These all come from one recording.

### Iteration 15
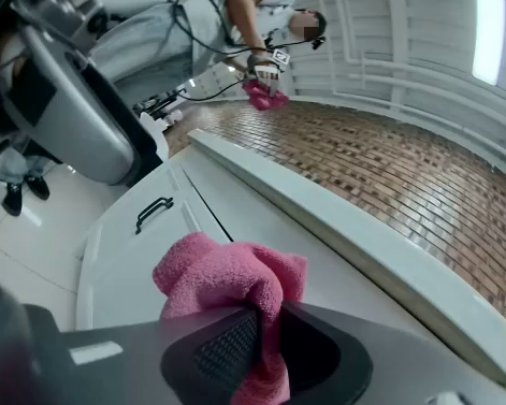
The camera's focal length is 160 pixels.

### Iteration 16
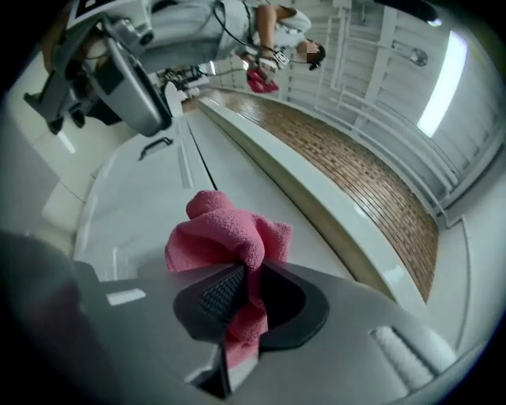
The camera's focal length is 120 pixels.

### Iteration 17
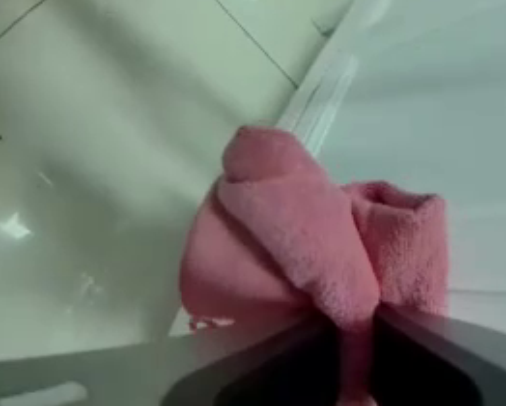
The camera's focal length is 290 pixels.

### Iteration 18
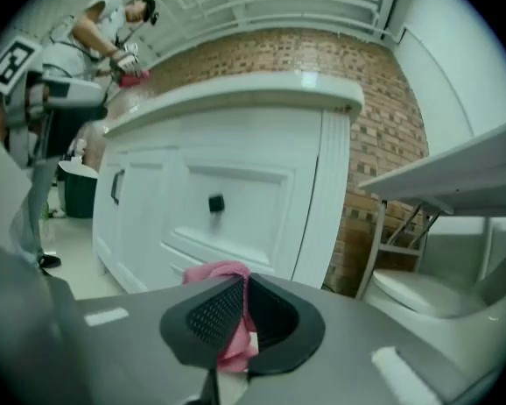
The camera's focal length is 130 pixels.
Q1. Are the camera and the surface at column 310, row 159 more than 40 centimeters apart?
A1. No.

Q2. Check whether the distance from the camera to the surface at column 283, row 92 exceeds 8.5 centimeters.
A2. Yes.

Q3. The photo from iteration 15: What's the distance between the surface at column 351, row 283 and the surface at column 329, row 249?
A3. 4.8 centimeters.

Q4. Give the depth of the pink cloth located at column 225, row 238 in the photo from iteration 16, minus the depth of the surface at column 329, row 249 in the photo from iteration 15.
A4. -8.3 centimeters.

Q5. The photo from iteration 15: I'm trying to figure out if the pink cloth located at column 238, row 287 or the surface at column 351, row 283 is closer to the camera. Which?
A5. The pink cloth located at column 238, row 287.

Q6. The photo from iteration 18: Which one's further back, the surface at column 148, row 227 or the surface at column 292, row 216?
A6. The surface at column 148, row 227.

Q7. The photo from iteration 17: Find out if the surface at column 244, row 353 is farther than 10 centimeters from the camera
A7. No.

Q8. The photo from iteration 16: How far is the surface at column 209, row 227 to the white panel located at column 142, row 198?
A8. 21.6 centimeters.

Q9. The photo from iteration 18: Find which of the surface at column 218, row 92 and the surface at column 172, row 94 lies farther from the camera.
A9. The surface at column 172, row 94.

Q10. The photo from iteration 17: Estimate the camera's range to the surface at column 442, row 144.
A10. 13.5 centimeters.

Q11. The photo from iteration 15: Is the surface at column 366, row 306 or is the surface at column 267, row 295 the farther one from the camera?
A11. The surface at column 366, row 306.

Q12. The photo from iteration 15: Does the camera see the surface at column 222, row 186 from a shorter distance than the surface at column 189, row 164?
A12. Yes.

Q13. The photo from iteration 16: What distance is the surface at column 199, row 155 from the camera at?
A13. 25.0 centimeters.

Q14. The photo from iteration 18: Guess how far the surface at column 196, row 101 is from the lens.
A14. 23.3 centimeters.

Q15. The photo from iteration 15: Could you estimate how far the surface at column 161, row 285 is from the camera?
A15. 9.8 centimeters.

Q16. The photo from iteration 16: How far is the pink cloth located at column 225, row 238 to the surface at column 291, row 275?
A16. 5.8 centimeters.

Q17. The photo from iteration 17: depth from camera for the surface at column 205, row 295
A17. 11.8 centimeters.

